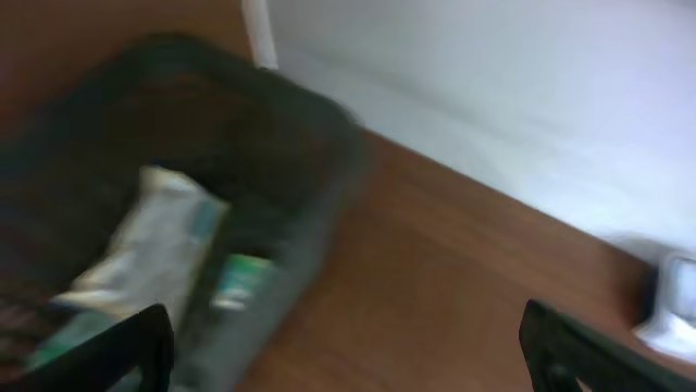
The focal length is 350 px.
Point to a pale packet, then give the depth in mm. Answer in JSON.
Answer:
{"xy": [152, 245], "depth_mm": 463}

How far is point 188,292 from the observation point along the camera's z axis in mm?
489

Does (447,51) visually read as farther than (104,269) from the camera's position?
Yes

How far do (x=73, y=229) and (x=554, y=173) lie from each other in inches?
26.32

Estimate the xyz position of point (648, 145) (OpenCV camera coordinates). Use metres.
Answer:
(0.387, -0.066, 0.451)

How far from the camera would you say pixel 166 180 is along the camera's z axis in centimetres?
48.1

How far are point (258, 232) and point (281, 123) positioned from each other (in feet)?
0.67

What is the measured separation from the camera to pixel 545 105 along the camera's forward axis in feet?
1.60

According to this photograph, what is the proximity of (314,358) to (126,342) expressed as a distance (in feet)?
1.52

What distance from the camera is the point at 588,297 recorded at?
558mm

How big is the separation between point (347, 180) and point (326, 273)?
11.11 inches

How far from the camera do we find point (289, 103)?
1.215 ft

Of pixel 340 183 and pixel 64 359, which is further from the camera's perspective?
pixel 340 183

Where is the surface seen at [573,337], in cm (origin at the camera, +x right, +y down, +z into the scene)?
(4.8, 3.0, 7.5)

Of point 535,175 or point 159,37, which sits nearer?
point 159,37

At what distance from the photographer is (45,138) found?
13.18 inches

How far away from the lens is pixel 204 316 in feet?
1.55

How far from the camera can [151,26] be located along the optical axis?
0.47 meters
